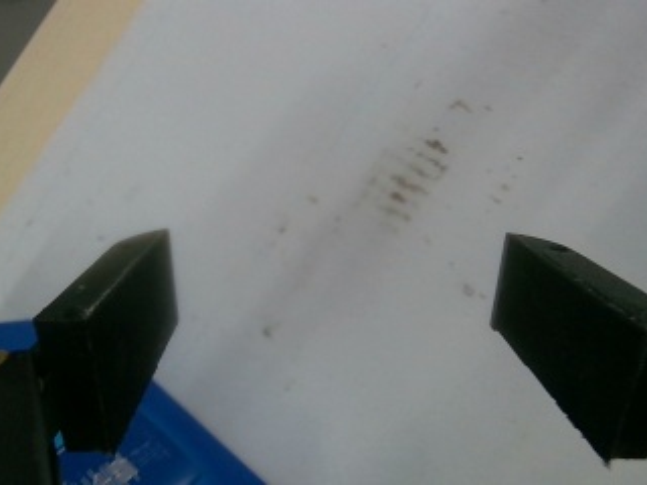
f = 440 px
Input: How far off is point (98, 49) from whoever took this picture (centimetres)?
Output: Roughly 37.0 cm.
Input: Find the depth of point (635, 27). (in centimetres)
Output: About 30.8 cm from the camera.
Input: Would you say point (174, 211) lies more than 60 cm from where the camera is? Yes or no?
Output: No.
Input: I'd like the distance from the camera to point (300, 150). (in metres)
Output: I'd say 0.327 m.
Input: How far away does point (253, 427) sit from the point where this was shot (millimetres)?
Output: Looks like 315 mm.
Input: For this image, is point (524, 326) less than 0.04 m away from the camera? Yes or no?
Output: No.
